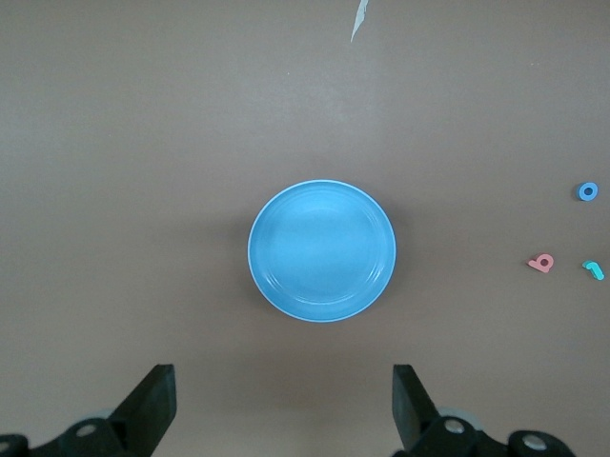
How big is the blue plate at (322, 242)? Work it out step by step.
Actual size ≈ 19.6 cm
Edge pixels: (248, 250), (395, 250)
Size in the image = 395 - 248 = 147 px
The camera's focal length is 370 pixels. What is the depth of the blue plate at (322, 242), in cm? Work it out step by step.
Distance from the camera = focal length · actual size / size in the image = 370 · 19.6 / 147 = 49.3 cm
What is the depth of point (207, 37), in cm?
45.9
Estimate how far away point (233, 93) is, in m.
0.474
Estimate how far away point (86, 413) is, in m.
0.579
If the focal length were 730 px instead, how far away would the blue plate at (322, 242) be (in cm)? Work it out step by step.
Distance from the camera = focal length · actual size / size in the image = 730 · 19.6 / 147 = 97.3 cm
